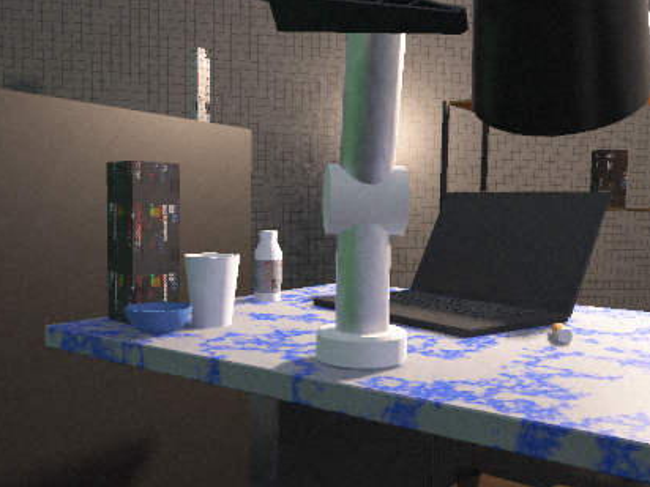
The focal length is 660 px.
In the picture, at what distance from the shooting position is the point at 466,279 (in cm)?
116.6

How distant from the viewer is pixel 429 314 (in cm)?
96.5

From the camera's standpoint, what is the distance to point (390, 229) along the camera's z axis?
2.264 feet

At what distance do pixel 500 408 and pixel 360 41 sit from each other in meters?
0.36

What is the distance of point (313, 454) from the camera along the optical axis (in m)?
2.48

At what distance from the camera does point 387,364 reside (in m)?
0.67

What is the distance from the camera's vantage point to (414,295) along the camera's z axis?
117.1cm

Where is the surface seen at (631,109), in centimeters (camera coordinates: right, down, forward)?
(12.7, -5.5, 26.9)

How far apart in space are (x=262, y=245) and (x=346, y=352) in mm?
516

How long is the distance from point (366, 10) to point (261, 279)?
88.6 cm

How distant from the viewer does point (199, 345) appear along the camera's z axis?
2.574ft

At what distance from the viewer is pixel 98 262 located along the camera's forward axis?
1295mm

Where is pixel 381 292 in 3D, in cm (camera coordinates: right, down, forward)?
(5.9, 5.2, 69.1)
